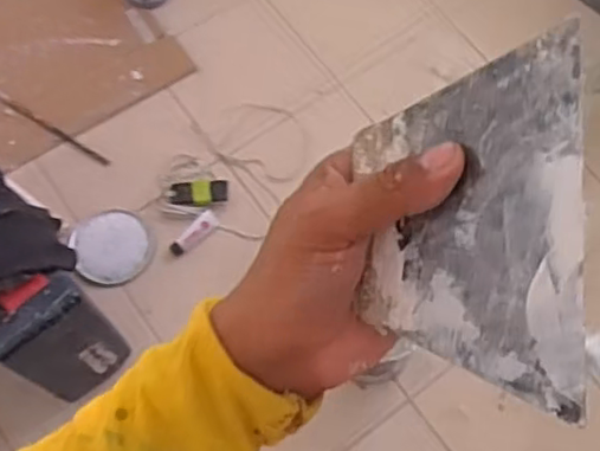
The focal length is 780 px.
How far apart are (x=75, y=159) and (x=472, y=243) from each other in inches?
60.95

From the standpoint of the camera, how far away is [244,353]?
0.325 meters

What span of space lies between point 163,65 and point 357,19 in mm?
482

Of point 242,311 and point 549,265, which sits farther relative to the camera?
point 242,311

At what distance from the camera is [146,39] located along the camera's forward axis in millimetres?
1865

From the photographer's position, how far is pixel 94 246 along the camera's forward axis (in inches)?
65.23

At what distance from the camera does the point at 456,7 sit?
188.8cm

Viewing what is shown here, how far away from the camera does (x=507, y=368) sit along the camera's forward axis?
0.291 meters

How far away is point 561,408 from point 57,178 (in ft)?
5.198

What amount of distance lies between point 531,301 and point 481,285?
22mm

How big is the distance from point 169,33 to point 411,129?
1660 mm

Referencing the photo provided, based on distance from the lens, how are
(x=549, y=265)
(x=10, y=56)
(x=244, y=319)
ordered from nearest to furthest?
1. (x=549, y=265)
2. (x=244, y=319)
3. (x=10, y=56)

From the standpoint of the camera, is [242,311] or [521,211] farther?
[242,311]

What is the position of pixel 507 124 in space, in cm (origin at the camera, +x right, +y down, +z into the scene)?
(8.0, -3.9, 29.2)

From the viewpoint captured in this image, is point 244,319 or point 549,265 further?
point 244,319

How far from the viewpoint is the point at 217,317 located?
33.3 centimetres

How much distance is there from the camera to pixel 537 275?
0.926 ft

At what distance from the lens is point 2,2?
194.6 centimetres

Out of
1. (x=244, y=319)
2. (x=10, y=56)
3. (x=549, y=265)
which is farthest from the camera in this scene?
(x=10, y=56)

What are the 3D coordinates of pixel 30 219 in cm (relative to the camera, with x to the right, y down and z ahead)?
(-40.4, -1.0, 121.0)

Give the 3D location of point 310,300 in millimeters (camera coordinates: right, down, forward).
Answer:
(5, 29, 307)

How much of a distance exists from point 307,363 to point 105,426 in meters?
0.087

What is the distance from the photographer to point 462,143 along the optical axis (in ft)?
0.993
